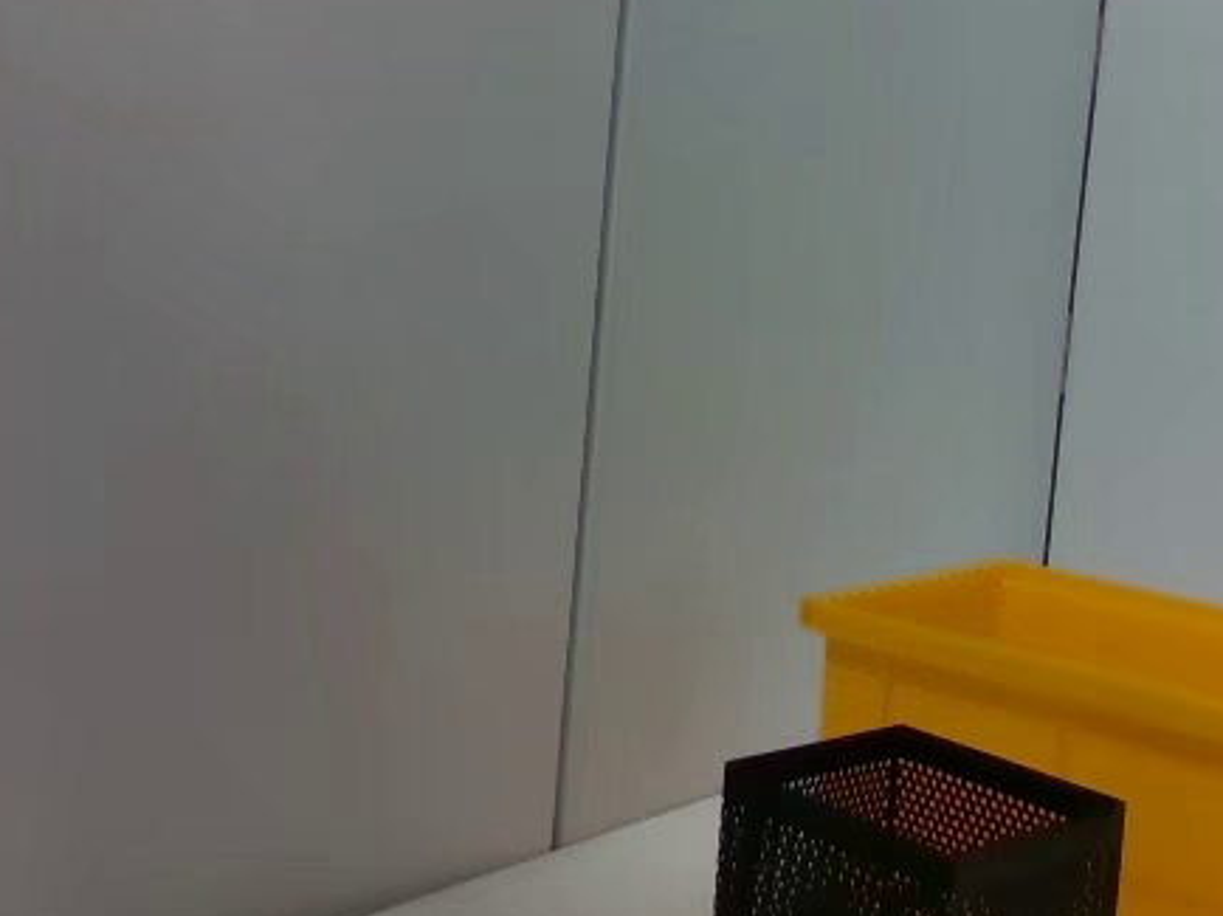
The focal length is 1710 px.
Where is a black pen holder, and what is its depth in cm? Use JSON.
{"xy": [914, 875], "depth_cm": 38.6}
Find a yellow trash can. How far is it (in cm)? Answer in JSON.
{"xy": [1210, 748], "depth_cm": 48.9}
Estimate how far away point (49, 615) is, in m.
0.489
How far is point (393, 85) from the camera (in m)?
0.560
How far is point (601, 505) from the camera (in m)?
0.663
